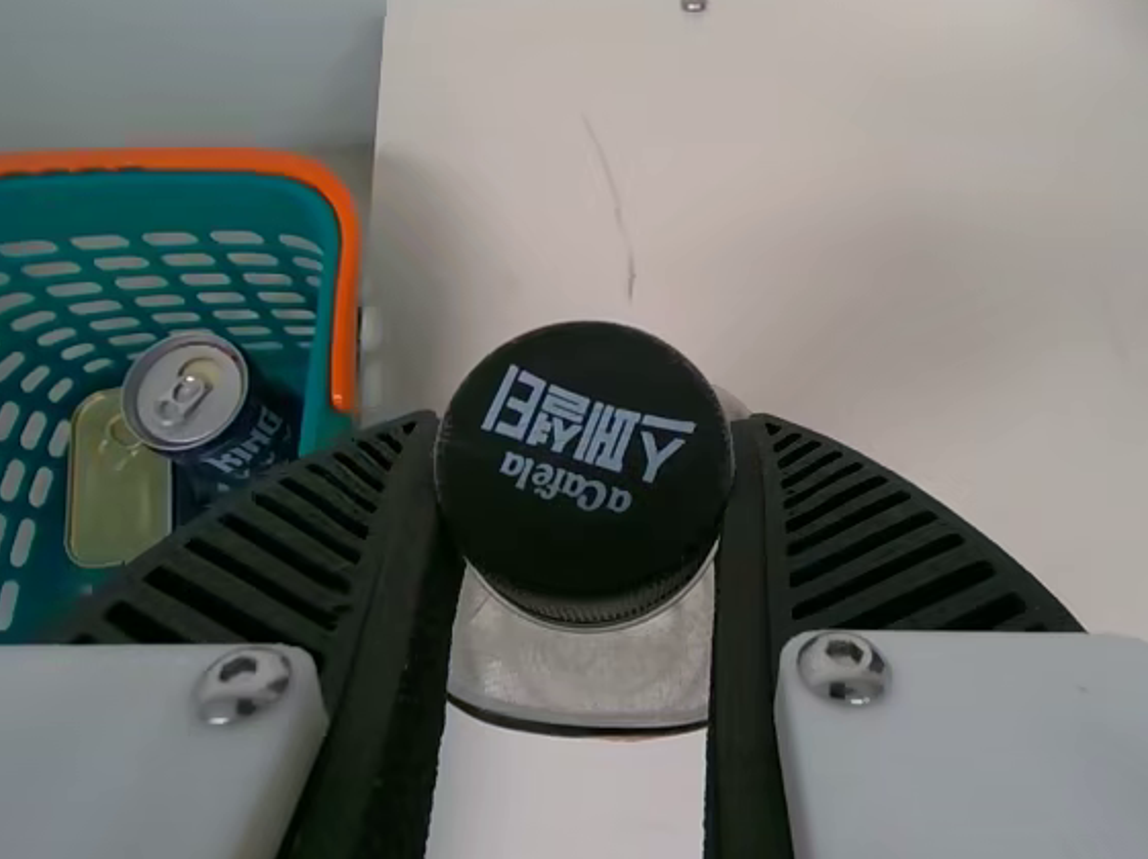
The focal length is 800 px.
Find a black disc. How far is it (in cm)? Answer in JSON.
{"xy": [582, 448], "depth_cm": 10.5}
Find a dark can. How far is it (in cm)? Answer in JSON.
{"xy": [195, 401], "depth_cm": 34.3}
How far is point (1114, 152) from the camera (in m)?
0.417
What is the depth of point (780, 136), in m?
0.416
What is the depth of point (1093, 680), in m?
0.066
